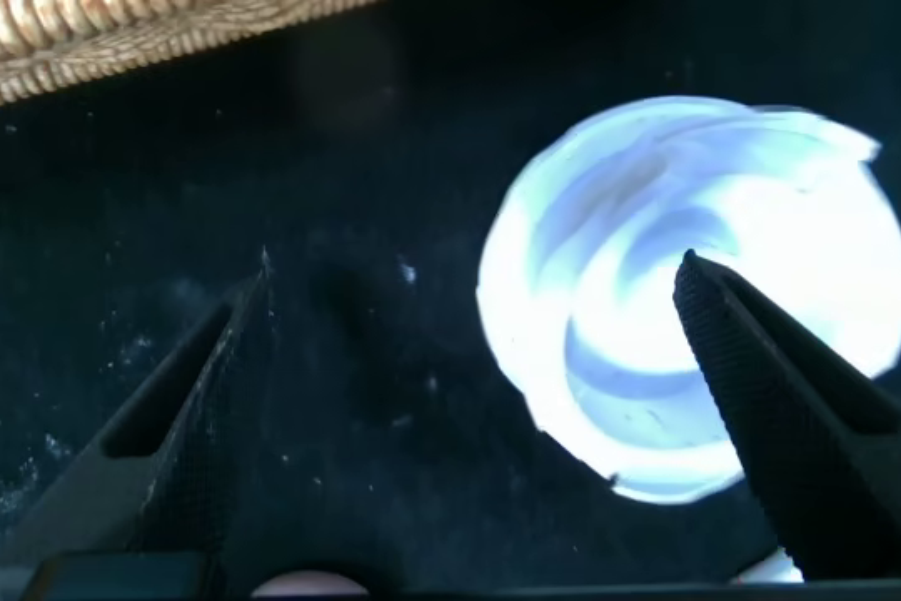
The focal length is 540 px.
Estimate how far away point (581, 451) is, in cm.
14.6
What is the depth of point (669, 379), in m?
0.149
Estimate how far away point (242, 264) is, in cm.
14.9
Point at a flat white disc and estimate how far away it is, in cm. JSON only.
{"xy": [619, 301], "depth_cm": 13.5}
